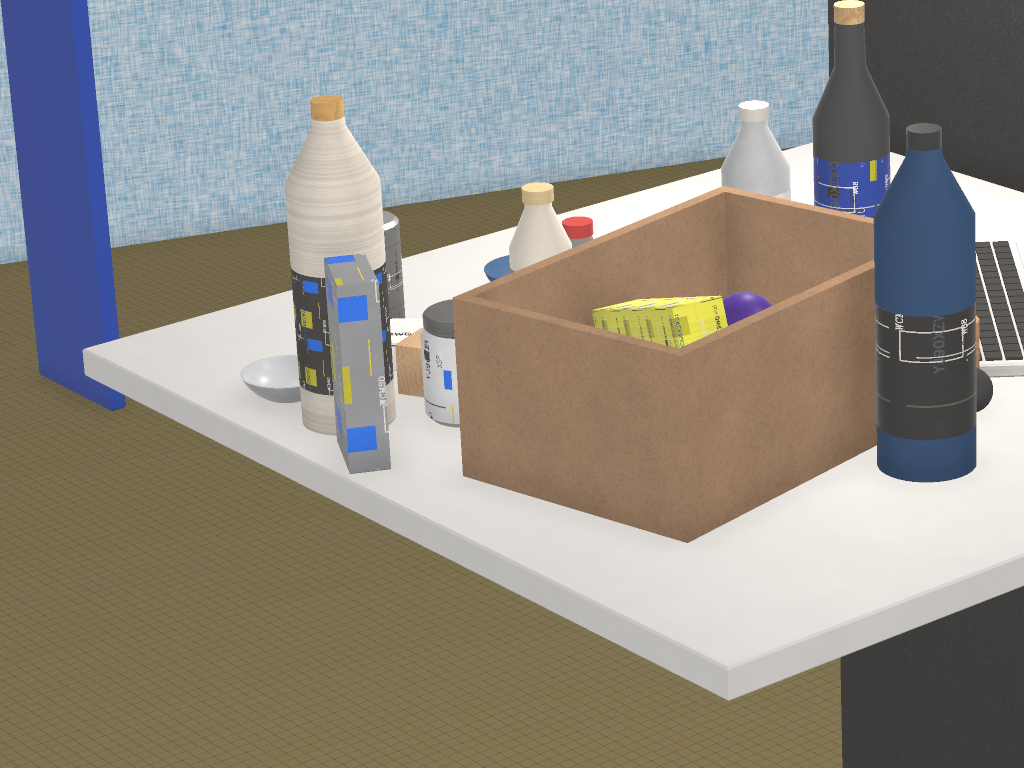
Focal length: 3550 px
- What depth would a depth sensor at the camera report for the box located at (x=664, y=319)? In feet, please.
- 10.1 ft, roughly.
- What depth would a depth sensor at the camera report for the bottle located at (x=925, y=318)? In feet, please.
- 10.0 ft, roughly.
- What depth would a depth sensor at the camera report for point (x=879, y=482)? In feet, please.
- 10.2 ft, roughly.
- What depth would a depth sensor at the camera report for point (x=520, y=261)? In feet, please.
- 11.0 ft, roughly.
